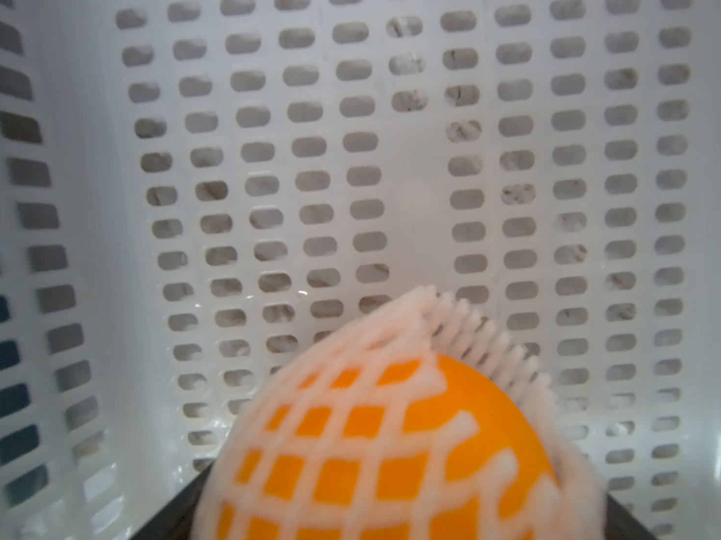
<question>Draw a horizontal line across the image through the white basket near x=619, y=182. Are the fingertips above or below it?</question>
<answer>Below</answer>
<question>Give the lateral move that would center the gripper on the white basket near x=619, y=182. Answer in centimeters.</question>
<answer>7.0 cm right</answer>
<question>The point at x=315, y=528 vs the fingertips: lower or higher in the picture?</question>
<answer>Lower</answer>
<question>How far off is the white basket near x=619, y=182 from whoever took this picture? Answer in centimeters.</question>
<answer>Around 10.2 cm</answer>
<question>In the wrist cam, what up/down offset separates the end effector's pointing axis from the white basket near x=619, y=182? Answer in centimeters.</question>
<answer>6.7 cm up</answer>
